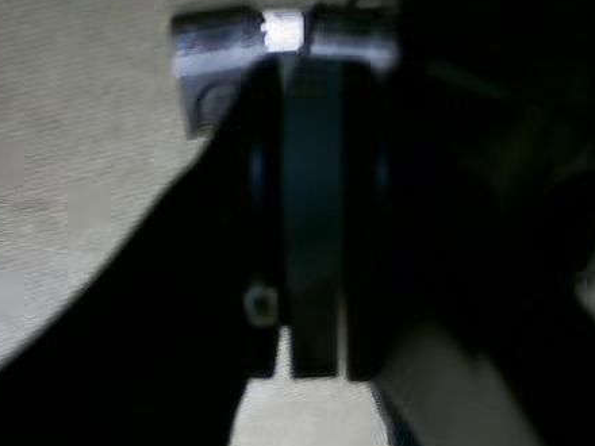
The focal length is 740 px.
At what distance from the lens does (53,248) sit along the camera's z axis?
875mm

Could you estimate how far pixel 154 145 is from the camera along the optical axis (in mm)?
852

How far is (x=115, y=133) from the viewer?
837mm

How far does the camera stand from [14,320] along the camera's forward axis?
902 mm

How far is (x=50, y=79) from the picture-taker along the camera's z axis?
2.619ft
